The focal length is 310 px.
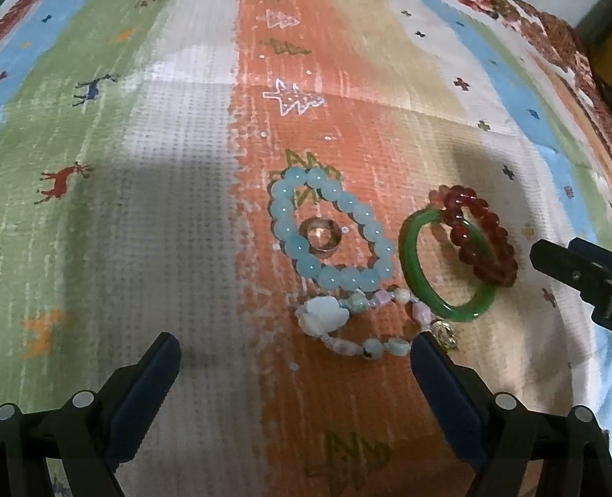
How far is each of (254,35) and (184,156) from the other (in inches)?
5.80

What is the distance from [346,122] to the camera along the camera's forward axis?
0.653 feet

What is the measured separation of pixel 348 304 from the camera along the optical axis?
0.483 feet

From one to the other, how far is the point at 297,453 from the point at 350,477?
0.029 meters

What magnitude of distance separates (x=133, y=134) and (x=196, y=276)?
95mm

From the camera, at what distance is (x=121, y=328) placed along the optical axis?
0.376ft

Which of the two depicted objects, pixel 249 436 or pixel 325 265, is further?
pixel 325 265

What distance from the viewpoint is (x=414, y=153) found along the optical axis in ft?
0.674

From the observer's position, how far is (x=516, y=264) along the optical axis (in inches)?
7.27

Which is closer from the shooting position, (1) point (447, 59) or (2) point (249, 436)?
(2) point (249, 436)

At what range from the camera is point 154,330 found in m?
0.119

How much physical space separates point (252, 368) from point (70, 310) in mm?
88

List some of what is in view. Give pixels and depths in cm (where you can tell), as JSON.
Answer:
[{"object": "green bangle", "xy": [410, 268]}, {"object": "striped cloth", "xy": [168, 201], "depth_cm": 14.4}, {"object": "small ring", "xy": [320, 236]}, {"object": "red bead bracelet", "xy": [491, 243]}, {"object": "light blue bead bracelet", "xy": [284, 227]}]

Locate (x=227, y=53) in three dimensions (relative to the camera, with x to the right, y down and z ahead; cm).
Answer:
(-5.8, -14.9, 20.0)

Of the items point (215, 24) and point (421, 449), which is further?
point (215, 24)

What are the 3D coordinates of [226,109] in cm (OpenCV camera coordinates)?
(-4.9, -8.6, 17.7)

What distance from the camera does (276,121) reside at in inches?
7.20

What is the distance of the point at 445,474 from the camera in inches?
4.84
